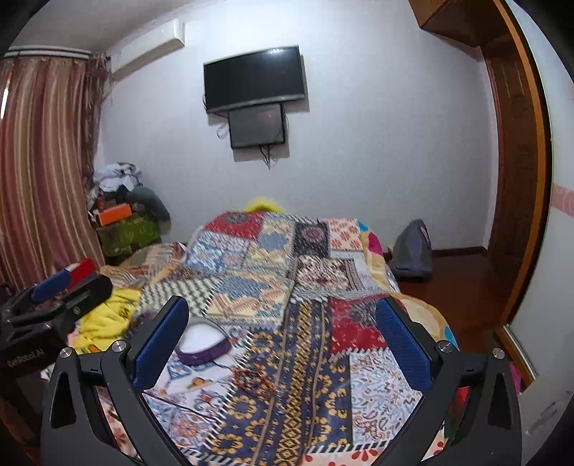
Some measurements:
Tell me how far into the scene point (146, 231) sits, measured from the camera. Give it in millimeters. 1660mm.
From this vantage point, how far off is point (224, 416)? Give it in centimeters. 22.8cm.
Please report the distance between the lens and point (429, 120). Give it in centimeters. 122.5cm.
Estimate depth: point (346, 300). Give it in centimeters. 44.2cm.
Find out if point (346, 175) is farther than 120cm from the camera Yes.
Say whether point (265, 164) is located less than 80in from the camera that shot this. Yes.
